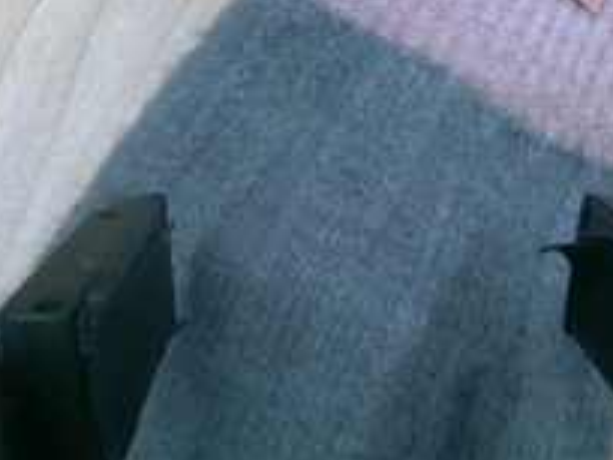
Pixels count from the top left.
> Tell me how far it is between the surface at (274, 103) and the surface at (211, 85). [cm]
1.4 cm.
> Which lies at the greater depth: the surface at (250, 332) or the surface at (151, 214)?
The surface at (250, 332).
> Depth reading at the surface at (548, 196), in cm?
13.8 cm.
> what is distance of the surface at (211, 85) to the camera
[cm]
14.2 cm.
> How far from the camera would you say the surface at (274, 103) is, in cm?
14.1 cm.
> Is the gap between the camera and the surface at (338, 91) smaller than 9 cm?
Nope.
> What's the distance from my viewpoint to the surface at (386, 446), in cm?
12.3 cm.
